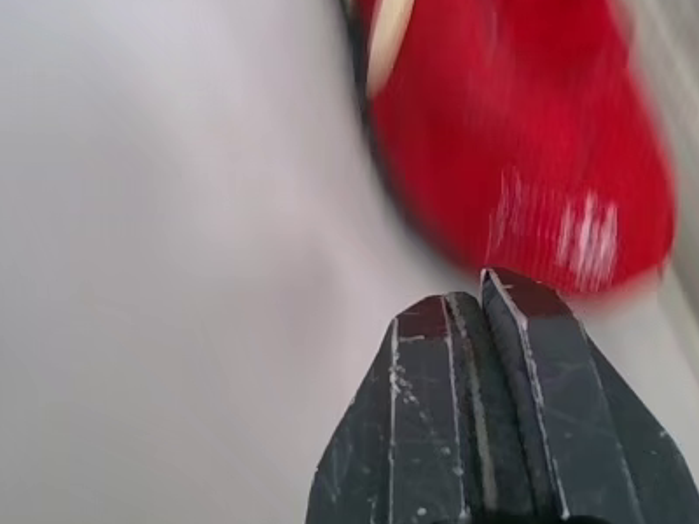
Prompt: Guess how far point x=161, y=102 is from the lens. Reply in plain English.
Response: The depth is 14.7 centimetres.

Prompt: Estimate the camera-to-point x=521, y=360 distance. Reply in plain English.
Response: The depth is 6.7 centimetres.

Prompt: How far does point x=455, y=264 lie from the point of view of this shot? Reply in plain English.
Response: Close to 16.1 centimetres.

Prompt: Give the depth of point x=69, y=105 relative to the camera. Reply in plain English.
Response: Point x=69, y=105 sits about 13.9 centimetres away.

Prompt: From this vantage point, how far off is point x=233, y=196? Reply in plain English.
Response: That's 14.6 centimetres.

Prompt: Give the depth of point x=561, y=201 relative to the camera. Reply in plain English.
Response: Depth: 15.4 centimetres.

